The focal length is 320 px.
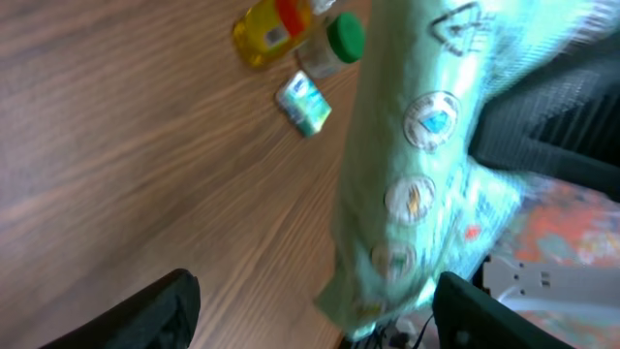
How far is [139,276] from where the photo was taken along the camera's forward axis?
0.27 m

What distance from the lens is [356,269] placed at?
0.294ft

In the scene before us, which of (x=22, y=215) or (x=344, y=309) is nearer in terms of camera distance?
(x=344, y=309)

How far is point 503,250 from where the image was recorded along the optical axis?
104.5 cm

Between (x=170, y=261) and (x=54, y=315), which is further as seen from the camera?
(x=170, y=261)

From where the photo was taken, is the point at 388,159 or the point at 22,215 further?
the point at 22,215

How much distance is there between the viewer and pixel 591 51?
81 millimetres

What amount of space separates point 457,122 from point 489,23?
0.81 inches

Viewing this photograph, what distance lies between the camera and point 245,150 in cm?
36.8

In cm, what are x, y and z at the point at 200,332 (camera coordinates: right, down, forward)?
(-10.5, 14.9, 29.7)

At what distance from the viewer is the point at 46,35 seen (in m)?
0.24

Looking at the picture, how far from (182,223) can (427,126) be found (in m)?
0.28

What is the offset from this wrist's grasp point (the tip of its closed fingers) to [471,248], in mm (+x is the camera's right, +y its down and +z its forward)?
(51, -11, 2)

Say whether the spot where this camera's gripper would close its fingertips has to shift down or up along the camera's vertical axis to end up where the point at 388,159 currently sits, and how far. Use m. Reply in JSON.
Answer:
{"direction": "up", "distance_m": 0.037}

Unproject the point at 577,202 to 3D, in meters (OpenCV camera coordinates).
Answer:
(0.726, 0.073, 0.848)

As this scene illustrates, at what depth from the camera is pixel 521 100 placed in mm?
82

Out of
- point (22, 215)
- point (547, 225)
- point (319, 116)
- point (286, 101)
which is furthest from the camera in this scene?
point (547, 225)

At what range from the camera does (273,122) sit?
408 mm

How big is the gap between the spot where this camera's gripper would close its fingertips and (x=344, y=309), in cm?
1.6

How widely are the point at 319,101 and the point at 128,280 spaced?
1.013 ft

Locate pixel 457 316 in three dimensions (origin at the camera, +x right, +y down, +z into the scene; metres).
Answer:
(0.038, 0.037, 0.081)

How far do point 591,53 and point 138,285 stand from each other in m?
0.31

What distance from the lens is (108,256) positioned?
9.88 inches

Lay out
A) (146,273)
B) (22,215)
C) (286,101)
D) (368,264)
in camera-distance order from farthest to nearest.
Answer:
1. (286,101)
2. (146,273)
3. (22,215)
4. (368,264)

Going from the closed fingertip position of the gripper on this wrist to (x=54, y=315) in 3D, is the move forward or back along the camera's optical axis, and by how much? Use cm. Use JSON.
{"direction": "forward", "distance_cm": 12.7}

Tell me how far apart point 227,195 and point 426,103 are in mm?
299

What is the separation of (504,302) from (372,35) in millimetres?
413
